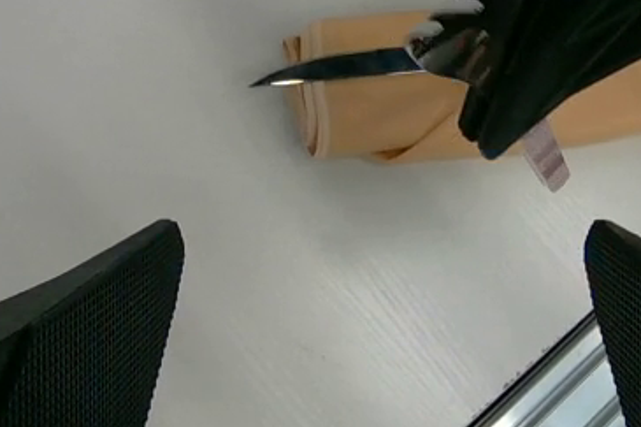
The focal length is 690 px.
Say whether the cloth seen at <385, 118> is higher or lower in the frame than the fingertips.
higher
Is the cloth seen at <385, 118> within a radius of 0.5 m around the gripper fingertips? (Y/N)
Y
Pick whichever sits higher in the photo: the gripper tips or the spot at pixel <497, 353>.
the gripper tips
